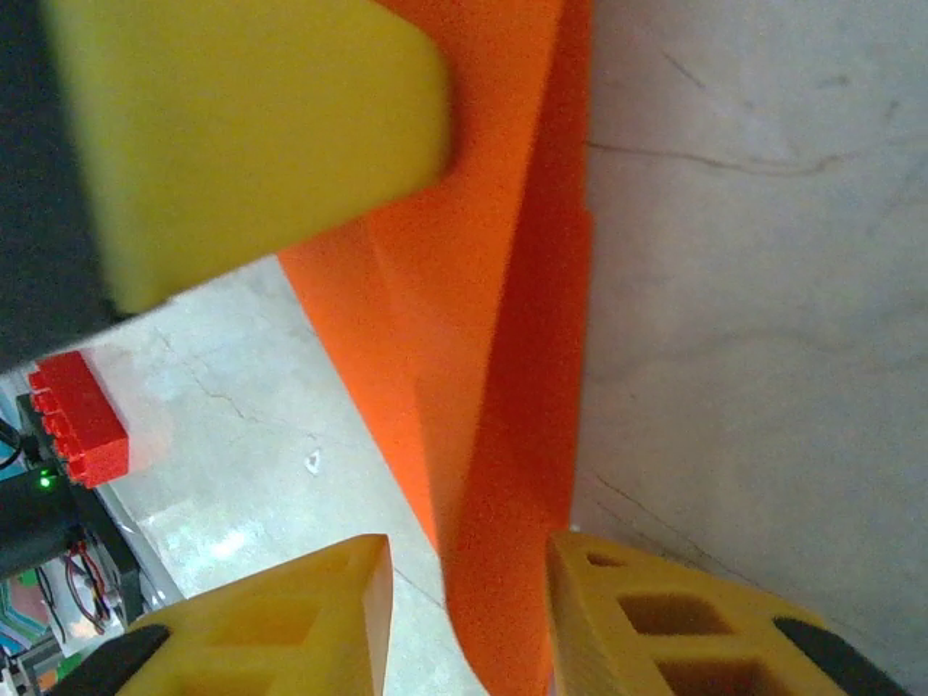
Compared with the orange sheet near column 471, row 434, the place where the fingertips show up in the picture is lower.
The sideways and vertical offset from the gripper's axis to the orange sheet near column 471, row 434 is 1 mm to the right and 22 mm up.
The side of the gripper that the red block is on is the left.
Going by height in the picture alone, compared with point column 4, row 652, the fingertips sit higher.
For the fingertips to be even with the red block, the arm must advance 161 mm.
